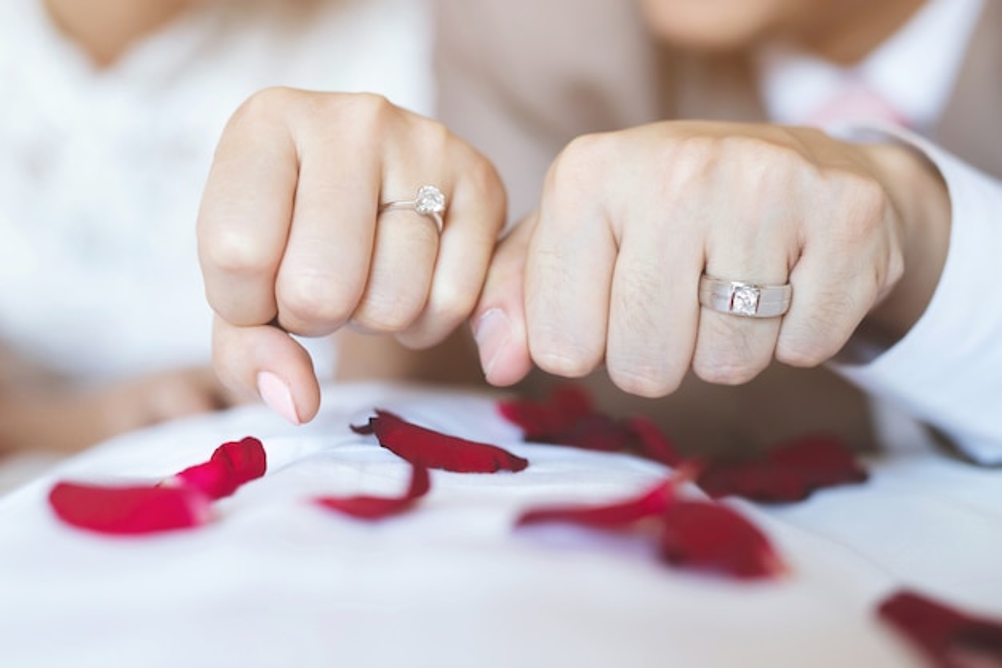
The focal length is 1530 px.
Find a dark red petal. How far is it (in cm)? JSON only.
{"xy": [785, 471], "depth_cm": 39.7}
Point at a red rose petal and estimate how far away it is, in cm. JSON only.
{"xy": [586, 426], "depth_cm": 39.8}
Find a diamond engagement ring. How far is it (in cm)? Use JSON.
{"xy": [745, 297], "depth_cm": 34.5}
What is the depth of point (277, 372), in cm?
34.0
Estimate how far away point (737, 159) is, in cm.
34.1
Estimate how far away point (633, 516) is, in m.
0.29
